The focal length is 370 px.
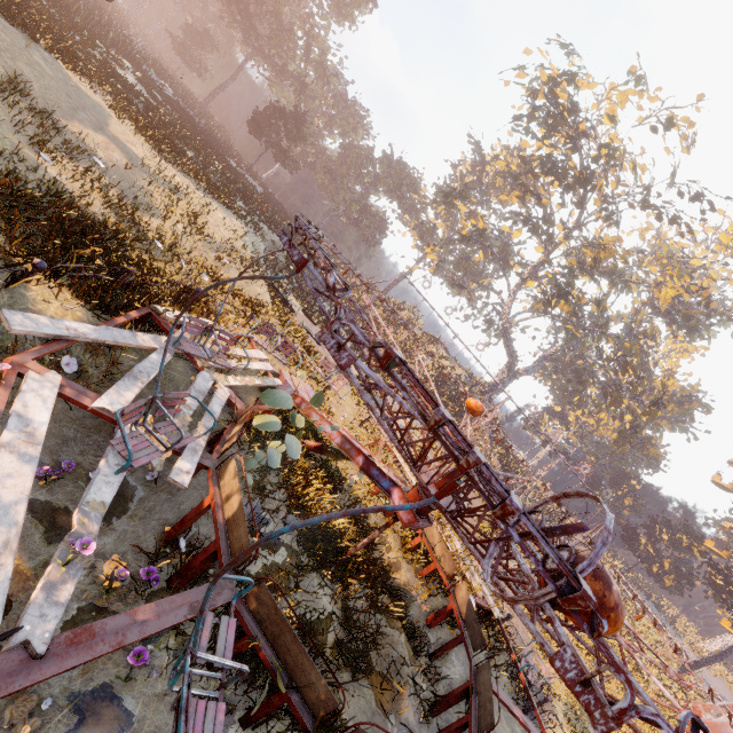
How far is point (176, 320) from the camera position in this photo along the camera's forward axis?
153 inches

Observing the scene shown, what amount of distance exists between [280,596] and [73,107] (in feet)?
52.6

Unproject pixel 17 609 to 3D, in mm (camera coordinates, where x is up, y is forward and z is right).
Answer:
(-2451, 3691, -3513)

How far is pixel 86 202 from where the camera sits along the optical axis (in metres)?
8.29

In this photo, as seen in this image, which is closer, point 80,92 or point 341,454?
point 341,454

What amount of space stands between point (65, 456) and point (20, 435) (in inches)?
76.2

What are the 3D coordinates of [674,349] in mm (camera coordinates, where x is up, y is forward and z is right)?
(2624, 57906, 48587)

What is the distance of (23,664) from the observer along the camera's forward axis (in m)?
2.57

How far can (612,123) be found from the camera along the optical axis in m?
25.4

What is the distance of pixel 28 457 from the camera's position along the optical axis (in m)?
3.46

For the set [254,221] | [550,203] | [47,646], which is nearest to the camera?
[47,646]

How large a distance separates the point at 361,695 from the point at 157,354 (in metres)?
6.66

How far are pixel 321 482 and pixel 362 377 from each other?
446cm

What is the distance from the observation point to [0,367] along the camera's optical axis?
12.3 ft

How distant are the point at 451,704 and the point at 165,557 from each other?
615cm

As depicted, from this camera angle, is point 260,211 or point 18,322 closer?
point 18,322

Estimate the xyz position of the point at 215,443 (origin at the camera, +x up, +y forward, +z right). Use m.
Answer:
(-1.28, 6.05, -2.48)

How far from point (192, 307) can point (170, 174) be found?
953cm

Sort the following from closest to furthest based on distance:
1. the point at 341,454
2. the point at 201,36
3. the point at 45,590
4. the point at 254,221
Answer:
the point at 45,590 < the point at 341,454 < the point at 254,221 < the point at 201,36

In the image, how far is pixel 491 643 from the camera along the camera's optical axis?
10.4 metres

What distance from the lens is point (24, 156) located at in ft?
23.6

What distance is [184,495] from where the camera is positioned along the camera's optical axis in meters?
5.91
